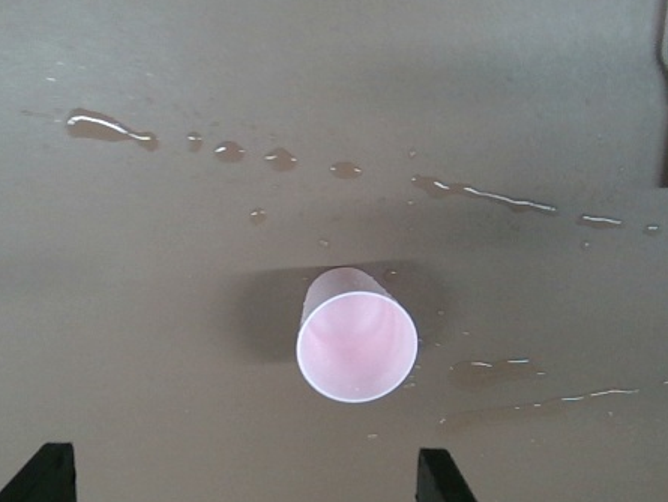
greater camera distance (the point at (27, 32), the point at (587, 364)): point at (587, 364)
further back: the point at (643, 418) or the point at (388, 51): point at (643, 418)
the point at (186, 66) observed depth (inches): 15.3
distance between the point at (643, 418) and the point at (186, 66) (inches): 18.2
